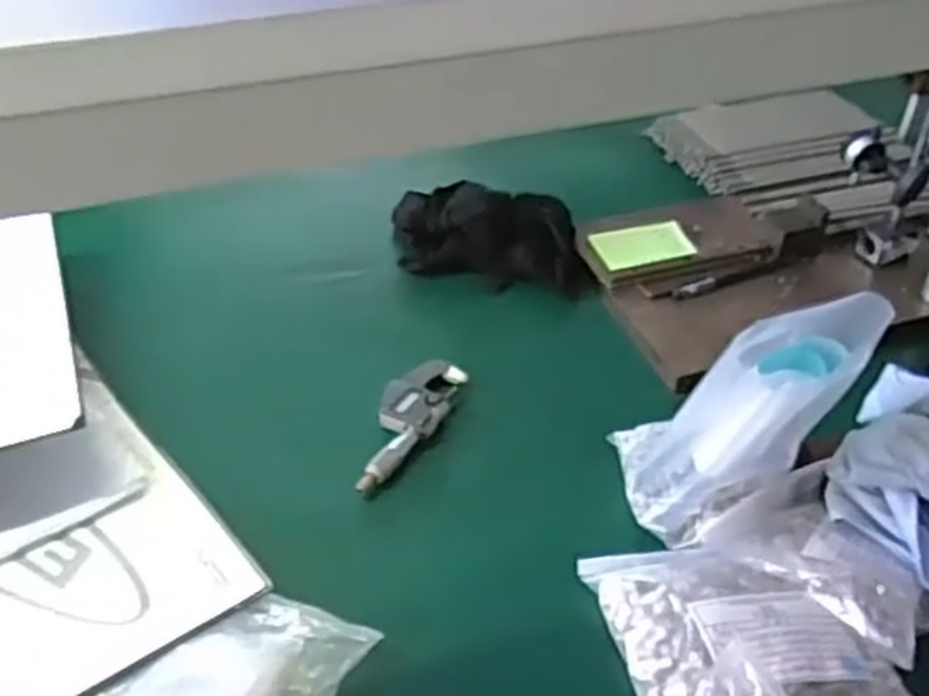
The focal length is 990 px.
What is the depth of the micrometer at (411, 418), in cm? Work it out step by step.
Edges: (454, 364), (357, 490)
Actual size: about 13.2 cm
Apparent size = sqrt((454 - 357)^2 + (490 - 364)^2) = 159 px
Distance = focal length * actual size / apparent size = 990 * 13.2 / 159 = 82.2 cm
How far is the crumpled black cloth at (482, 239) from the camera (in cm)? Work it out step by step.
Edges: (393, 237), (593, 274)
Actual size: about 20.8 cm
Apparent size = sqrt((593 - 393)^2 + (274 - 237)^2) = 203 px
Distance = focal length * actual size / apparent size = 990 * 20.8 / 203 = 101.4 cm
